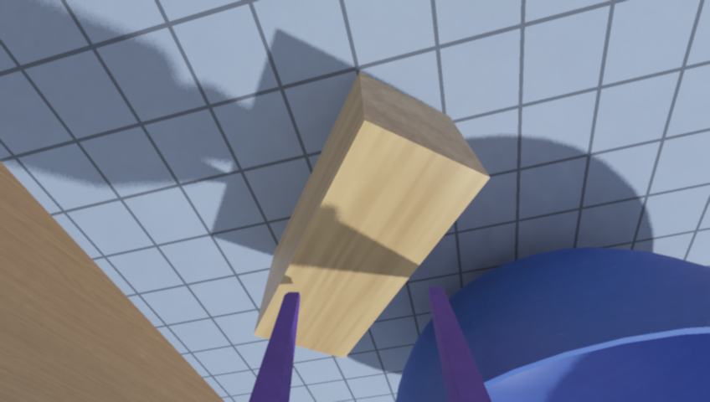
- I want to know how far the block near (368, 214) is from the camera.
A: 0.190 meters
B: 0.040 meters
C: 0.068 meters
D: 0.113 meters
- D
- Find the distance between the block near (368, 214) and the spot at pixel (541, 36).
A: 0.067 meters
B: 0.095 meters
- B
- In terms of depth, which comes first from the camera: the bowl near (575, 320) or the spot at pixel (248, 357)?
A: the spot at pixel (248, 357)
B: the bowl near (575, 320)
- B
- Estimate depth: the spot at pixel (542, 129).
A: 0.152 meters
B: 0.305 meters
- A
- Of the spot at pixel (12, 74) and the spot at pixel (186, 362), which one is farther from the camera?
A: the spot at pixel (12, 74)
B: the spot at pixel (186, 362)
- B
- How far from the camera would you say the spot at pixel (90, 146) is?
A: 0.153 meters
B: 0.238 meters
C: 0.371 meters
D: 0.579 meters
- A
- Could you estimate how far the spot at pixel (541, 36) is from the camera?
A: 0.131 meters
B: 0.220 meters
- A
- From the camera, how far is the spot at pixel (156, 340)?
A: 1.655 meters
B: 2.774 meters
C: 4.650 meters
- A
